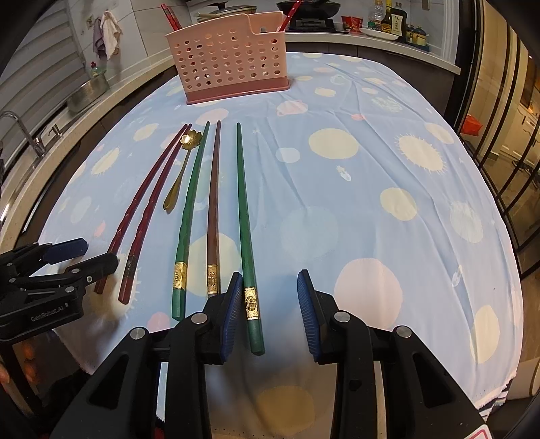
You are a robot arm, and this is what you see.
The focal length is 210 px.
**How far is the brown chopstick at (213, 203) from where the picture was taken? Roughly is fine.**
~16 cm

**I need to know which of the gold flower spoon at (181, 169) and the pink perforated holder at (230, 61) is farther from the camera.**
the pink perforated holder

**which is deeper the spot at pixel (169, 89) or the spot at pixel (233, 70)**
the spot at pixel (169, 89)

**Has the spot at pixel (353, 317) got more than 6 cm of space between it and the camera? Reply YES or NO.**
YES

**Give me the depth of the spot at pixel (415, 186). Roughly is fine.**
~15 cm

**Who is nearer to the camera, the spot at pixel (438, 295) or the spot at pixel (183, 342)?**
the spot at pixel (183, 342)

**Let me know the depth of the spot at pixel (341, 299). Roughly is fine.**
~11 cm

